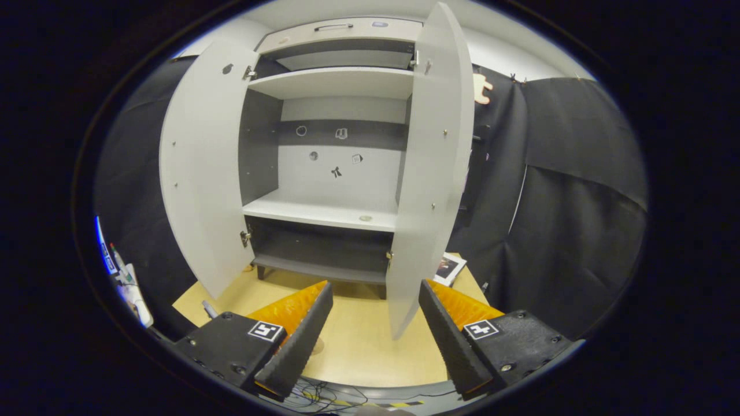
Going by depth from the camera, is the point at 295,158 the nearer one relative to the point at 302,97? -> no
Camera-to-point at 523,192 range? Use centimeters. Number only. -> 80.0
Taking depth into account, what's the distance between the point at 523,192 and the point at 302,97? Use centimeters. Number only. -> 122.5
Can you tell how far the point at 388,171 is from the camera? Use centimeters. Number only. -> 67.3
Range to the point at 364,160? Use centimeters. Number only. -> 65.7
What is the distance between the camera and the point at 368,255? Use centimeters. Number only. -> 69.9
